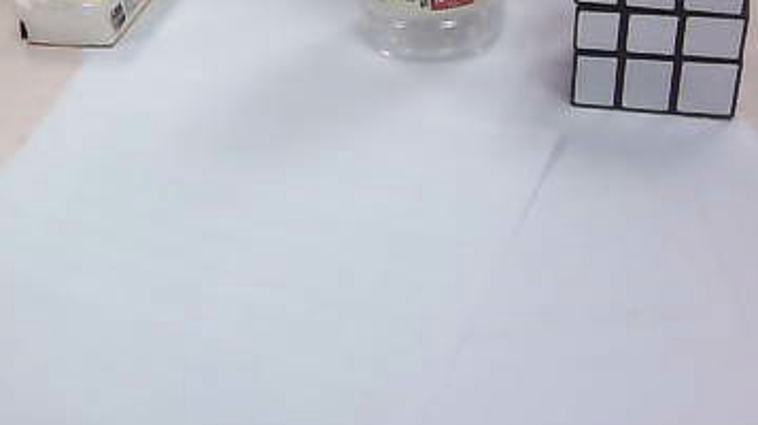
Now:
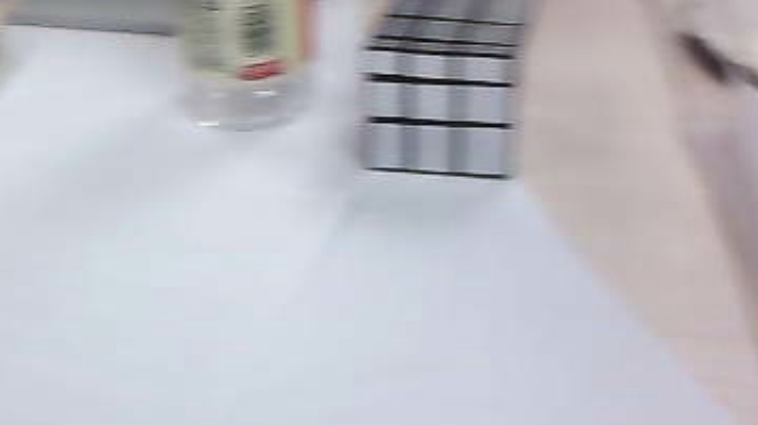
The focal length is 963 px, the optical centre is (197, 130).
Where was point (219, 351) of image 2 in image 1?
[428, 286]
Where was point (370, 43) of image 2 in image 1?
out of view
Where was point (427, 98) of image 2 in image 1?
[644, 29]
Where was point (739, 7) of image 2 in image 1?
out of view
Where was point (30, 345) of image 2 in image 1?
[230, 272]
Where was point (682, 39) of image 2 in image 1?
out of view
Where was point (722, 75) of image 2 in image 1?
out of view
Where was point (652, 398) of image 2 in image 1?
out of view
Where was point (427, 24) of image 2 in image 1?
out of view
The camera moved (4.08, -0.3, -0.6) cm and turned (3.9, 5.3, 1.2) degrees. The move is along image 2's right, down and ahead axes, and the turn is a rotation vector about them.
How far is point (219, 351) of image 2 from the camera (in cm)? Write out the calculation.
Same point in image 1: (428, 286)
Lens distortion: small
Without the rotation = (428, 286) rotated by (-3.9, -5.3, -1.2) degrees = (342, 347)
Disparity in x = 342 - 219 = 123 px
Pixels from centre = 342 - 197 = 145 px
Depth = (focal length * move right - pixels from centre * move ahead) / disparity = (963 * 4.08 - 145 * (-0.6)) / 123 = (3929.04 - (-87)) / 123 = 4016.04 / 123 = 32.7 cm
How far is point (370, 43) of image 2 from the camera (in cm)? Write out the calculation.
Same point in image 1: out of view, so can't triangulate
Depth: about 38.4 cm
